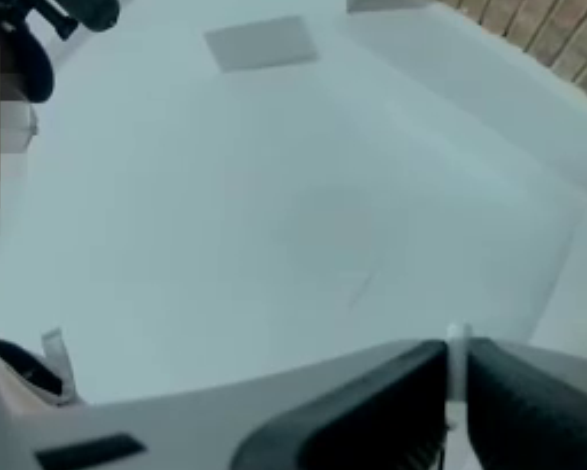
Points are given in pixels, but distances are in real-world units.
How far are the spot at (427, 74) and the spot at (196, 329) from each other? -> 67.4 cm
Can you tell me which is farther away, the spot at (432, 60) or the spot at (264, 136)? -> the spot at (264, 136)
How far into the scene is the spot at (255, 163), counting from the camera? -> 78.3 cm
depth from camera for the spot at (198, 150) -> 82.1 cm
